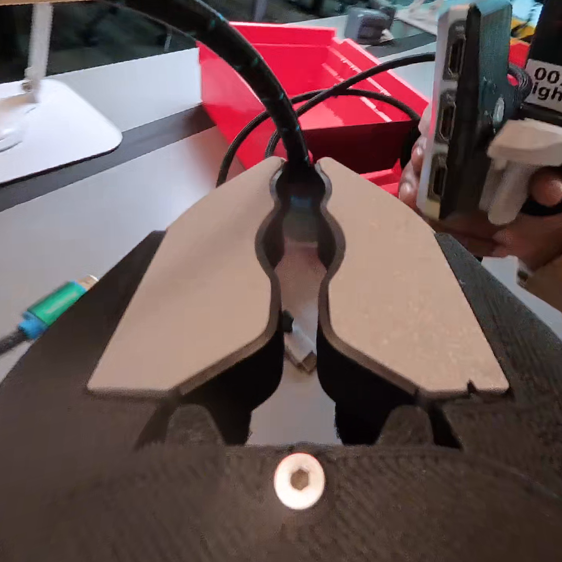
Prompt: Between the spot at column 337, row 238 and the spot at column 454, row 112, what's closest to the camera?
Response: the spot at column 337, row 238

Prompt: Between the spot at column 552, row 335 and the spot at column 15, row 70, what's closest to the camera?
Response: the spot at column 552, row 335

Prompt: Between the spot at column 253, row 340 and the spot at column 283, row 21, what's closest to the camera?
Response: the spot at column 253, row 340

Prompt: Let me know the depth of the spot at column 394, row 410.
Response: about 6.5 cm

Prompt: Let me check the distance from the spot at column 337, row 238 to the spot at column 253, row 340.
Response: about 3.2 cm

Prompt: Distance, the spot at column 394, row 410 to the spot at column 283, row 21?
Response: about 338.0 cm

